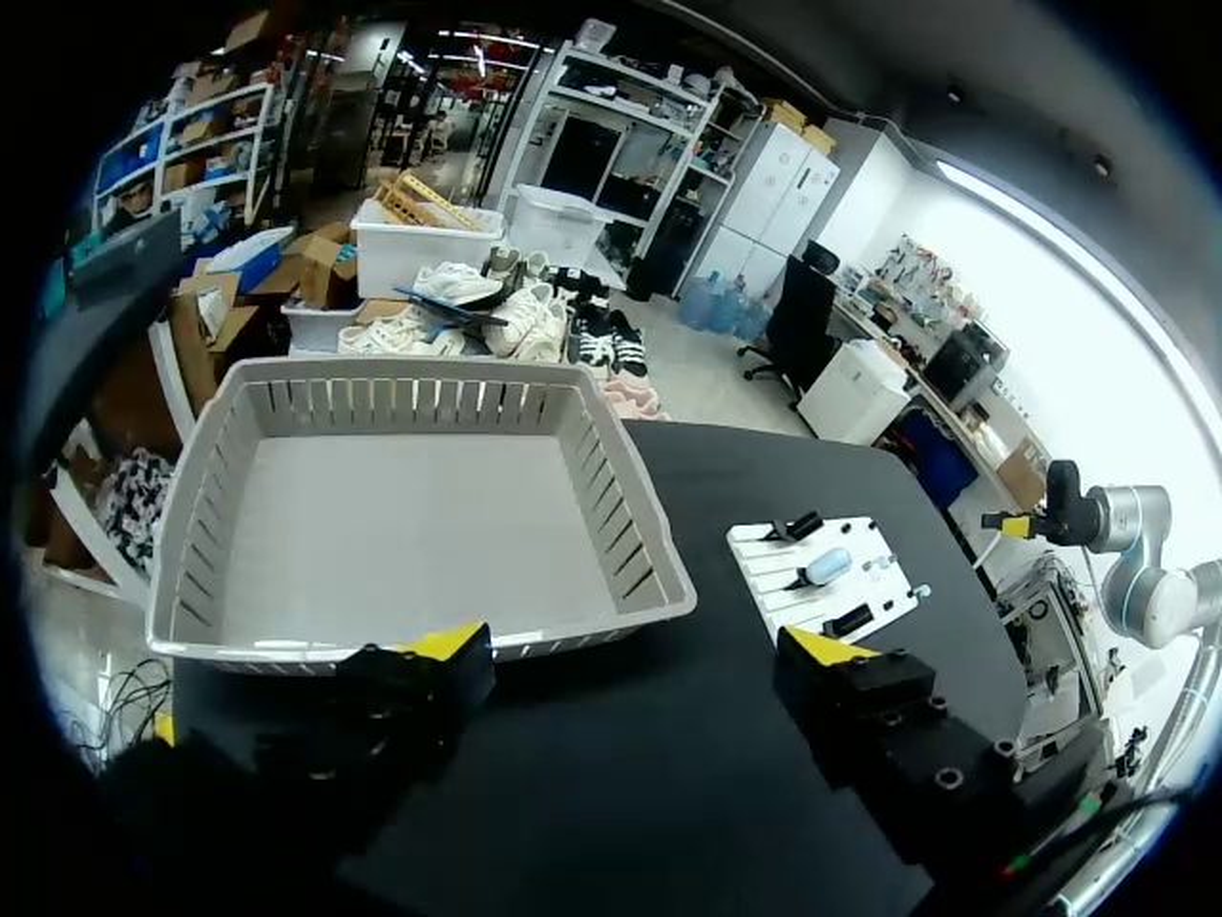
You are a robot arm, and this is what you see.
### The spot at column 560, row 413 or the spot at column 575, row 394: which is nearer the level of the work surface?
It's the spot at column 560, row 413.

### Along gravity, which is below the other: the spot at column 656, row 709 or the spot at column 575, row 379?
The spot at column 656, row 709 is lower.

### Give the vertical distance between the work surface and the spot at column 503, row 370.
Its height is 7.2 cm.

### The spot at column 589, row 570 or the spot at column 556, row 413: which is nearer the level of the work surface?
It's the spot at column 589, row 570.

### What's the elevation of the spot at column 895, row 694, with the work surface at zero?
Its height is 22.5 cm.

